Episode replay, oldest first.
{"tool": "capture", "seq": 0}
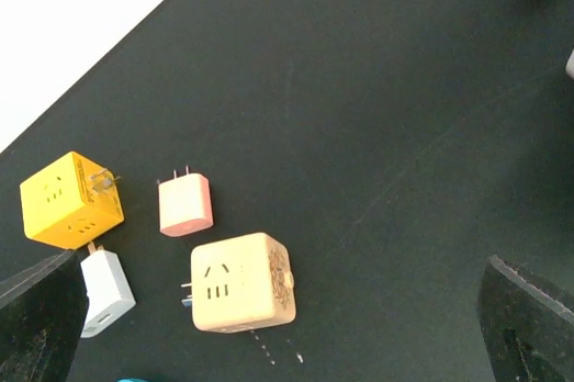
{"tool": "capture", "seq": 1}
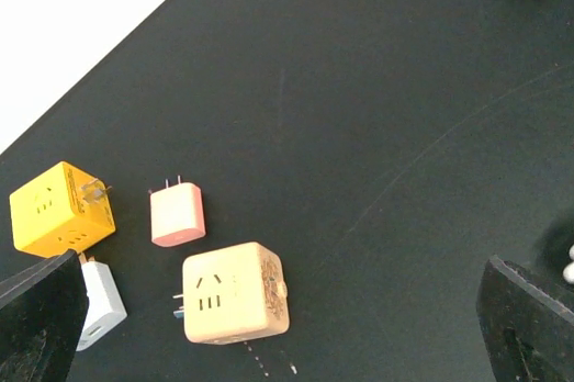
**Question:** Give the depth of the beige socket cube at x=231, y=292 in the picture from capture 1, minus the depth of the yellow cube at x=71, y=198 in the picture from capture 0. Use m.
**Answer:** -0.081 m

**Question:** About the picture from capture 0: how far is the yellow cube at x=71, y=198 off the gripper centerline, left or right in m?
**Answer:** left by 0.180 m

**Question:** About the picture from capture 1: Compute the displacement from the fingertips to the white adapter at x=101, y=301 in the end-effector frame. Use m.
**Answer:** left by 0.147 m, down by 0.199 m, forward by 0.179 m

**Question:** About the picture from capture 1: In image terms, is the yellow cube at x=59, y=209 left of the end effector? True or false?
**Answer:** true

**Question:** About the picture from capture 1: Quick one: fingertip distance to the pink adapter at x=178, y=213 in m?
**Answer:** 0.277 m

